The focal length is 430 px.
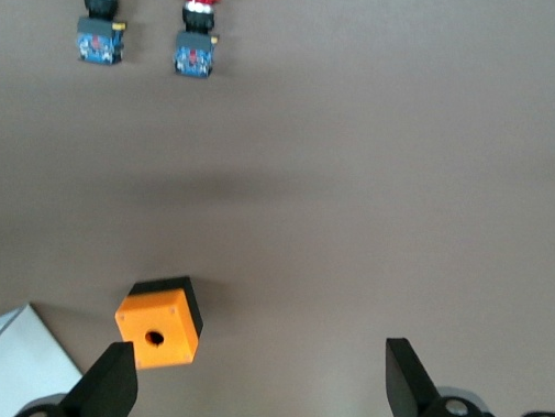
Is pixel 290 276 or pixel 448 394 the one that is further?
pixel 448 394

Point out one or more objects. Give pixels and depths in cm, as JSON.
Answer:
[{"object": "green button", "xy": [100, 21], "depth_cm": 39.6}]

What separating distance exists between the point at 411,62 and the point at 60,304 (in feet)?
1.67

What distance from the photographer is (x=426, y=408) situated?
0.11 meters

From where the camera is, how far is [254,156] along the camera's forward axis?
1.539 feet

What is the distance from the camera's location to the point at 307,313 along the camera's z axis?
0.54 metres

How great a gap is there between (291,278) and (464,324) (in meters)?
0.23

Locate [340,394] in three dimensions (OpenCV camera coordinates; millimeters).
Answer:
(87, 257, 595)

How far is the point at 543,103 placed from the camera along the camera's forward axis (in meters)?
0.43

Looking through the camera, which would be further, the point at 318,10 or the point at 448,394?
the point at 448,394

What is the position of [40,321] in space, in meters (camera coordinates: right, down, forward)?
(-0.303, 0.144, 0.553)

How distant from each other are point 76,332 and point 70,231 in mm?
147

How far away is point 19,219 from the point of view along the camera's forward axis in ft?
1.67

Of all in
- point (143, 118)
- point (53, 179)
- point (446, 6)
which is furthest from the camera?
point (53, 179)

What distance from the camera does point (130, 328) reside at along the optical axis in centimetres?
48.5

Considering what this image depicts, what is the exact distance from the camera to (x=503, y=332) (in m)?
0.55

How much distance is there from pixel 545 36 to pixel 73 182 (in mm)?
527

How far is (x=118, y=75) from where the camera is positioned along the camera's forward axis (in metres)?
0.44
